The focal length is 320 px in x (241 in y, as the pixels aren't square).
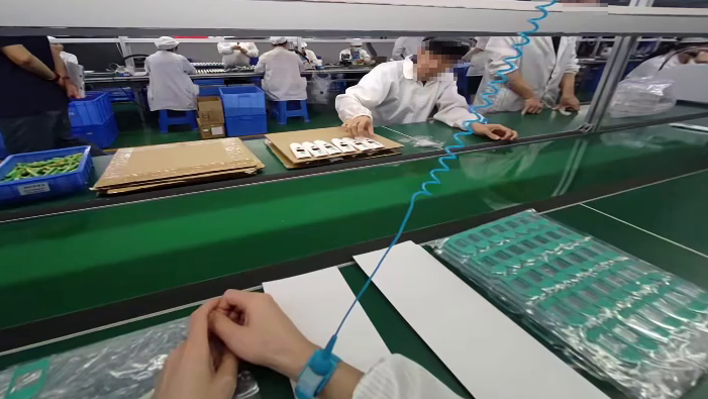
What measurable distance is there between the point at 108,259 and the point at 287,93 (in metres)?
3.338

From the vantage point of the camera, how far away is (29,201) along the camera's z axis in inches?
25.40

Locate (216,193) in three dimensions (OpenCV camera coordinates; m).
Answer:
(-0.347, -0.015, 0.786)

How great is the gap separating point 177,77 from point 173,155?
2.838 meters

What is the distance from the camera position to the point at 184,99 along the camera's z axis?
305.3cm

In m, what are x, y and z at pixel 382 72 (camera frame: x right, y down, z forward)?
(0.128, -0.685, 1.206)

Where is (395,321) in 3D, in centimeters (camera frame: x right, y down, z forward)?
(4.6, 18.8, 46.7)

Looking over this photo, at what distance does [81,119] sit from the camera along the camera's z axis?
96.98 inches

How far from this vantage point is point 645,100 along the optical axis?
67.66 inches

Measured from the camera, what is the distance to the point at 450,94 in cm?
142.3

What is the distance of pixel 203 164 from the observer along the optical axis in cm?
80.3

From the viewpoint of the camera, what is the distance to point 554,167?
85.40 inches

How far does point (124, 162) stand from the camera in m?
0.791

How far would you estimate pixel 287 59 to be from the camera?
294.6cm
